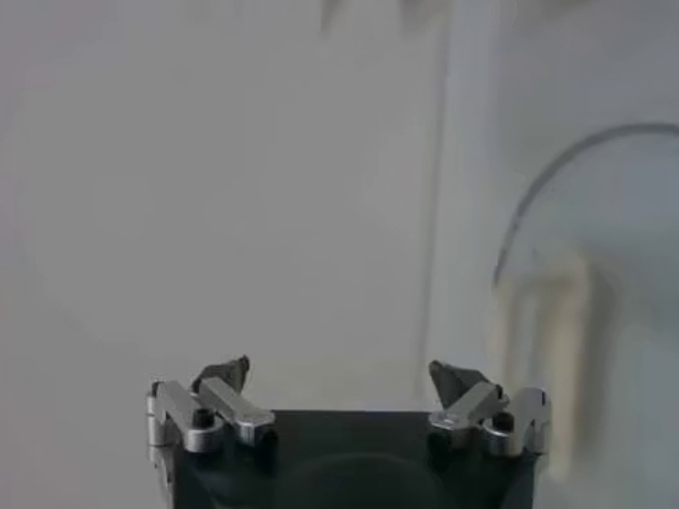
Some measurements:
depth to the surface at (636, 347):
10 in.
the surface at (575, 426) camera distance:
11 in.
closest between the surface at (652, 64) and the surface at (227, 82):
The surface at (652, 64).
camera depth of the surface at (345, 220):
24 in.
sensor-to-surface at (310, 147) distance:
24 in.
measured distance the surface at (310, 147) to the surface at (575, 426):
18 in.
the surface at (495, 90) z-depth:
18 in.
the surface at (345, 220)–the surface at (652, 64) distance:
16 in.
